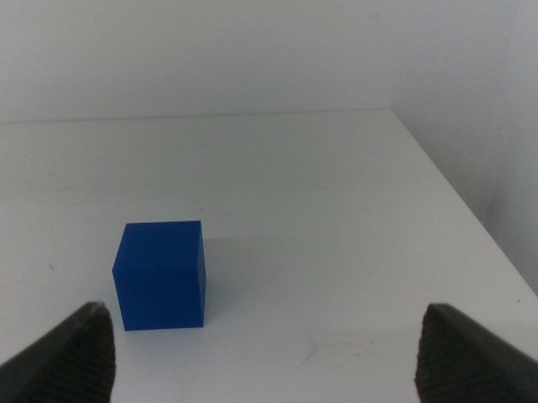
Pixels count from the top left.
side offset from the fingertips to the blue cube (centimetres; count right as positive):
-5.3
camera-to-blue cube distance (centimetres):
29.6
